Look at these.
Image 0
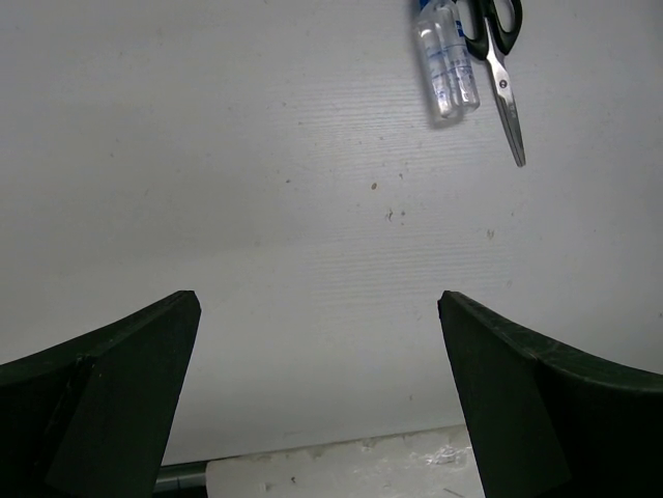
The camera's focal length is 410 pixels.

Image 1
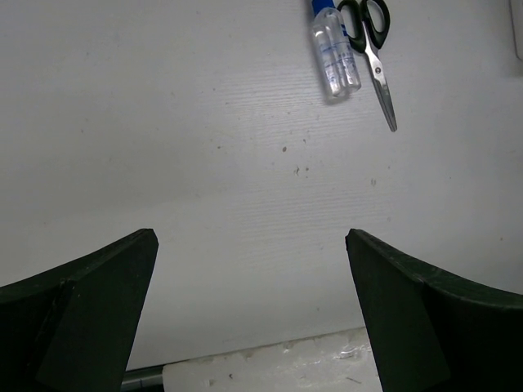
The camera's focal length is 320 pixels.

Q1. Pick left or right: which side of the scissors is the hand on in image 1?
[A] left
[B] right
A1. A

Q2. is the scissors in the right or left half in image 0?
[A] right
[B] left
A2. A

